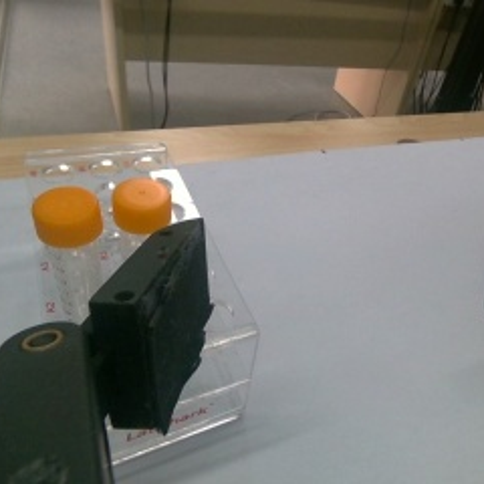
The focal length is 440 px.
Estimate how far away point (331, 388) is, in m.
0.250
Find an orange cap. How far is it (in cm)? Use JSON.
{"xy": [65, 206], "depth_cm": 14.4}
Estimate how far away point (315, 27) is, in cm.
153.1
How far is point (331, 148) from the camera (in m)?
0.506
